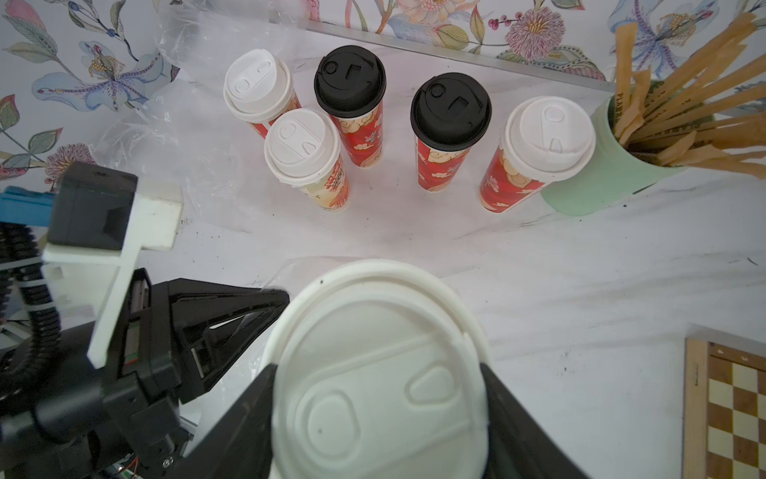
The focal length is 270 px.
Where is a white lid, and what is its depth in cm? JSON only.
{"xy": [549, 135], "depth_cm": 27.0}
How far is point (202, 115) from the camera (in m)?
0.546
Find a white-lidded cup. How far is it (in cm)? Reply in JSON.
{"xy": [301, 147], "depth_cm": 29.8}
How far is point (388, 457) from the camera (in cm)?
8.1
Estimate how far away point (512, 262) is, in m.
0.418
